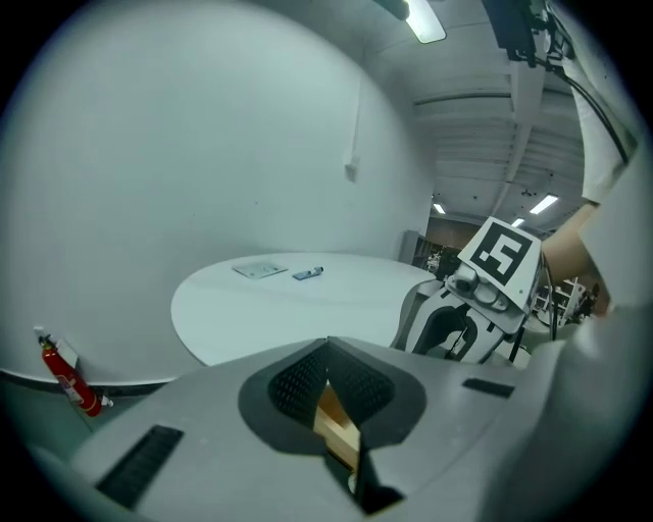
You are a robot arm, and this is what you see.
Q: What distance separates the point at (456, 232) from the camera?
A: 4932 mm
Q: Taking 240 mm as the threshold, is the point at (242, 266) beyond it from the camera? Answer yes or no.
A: yes
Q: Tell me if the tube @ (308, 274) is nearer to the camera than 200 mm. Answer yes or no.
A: no
